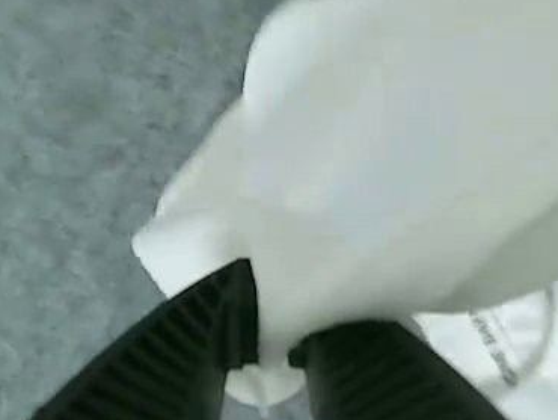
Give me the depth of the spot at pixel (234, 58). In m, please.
0.21
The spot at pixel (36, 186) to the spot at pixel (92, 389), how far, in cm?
16
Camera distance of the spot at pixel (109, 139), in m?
0.23
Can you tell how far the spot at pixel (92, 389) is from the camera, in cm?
10
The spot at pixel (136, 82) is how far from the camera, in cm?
22
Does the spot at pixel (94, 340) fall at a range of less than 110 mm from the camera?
no
